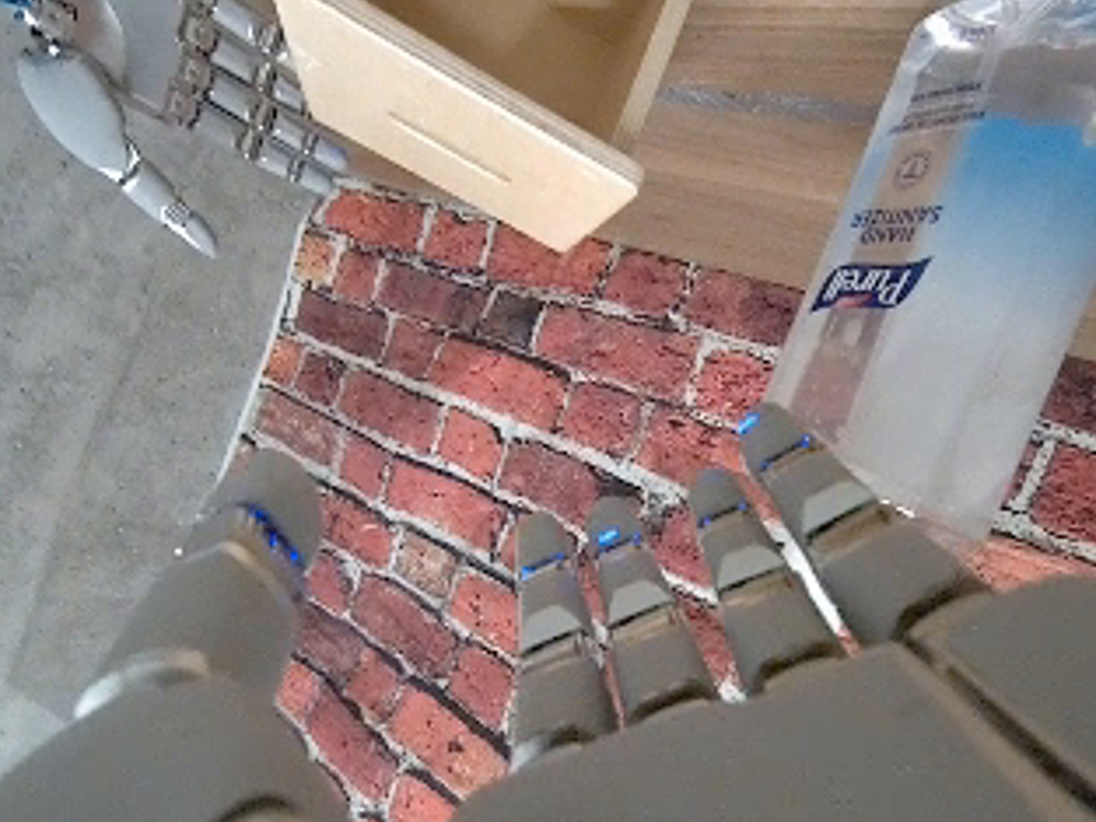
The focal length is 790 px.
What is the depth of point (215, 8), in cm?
46.1
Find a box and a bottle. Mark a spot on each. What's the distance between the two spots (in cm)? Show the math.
Box: at (502, 15), depth ≈ 40.6 cm
Bottle: at (978, 229), depth ≈ 26.5 cm
Difference in the image plane ≈ 22.9 cm
Depth difference = 40.6 - 26.5 = 14.1 cm
Total distance = sqrt(difference in the image plane^2 + depth difference^2) = sqrt(22.9^2 + 14.1^2) = 26.9 cm
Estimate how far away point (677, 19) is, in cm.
30.6
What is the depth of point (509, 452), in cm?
82.7
